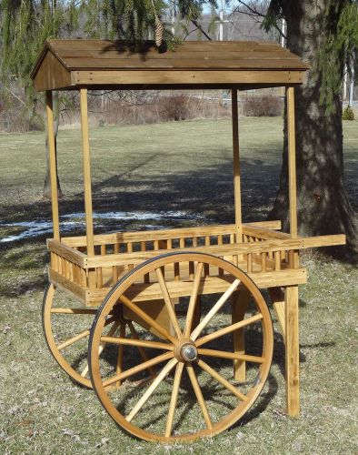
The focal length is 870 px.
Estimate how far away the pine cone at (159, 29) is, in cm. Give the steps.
Edges: (157, 15), (157, 47)
True size ≈ 19.4 cm
Apparent size = 47 - 15 = 32 px
Distance = focal length * true size / apparent size = 870 * 19.4 / 32 = 527.4 cm
